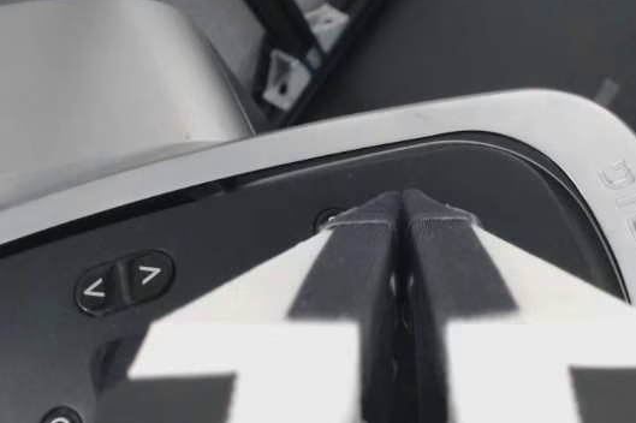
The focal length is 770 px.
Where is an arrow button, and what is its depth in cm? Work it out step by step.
Pixel: (122, 280)
Opposite edges: (76, 300), (173, 265)
Apparent size = sqrt((173 - 76)**2 + (300 - 265)**2) = 103 px
Physical size ~ 2.2 cm
Distance = focal length * physical size / apparent size = 770 * 2.2 / 103 = 16.4 cm
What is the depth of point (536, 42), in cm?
48.8
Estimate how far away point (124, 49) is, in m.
0.205
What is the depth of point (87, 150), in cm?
18.6
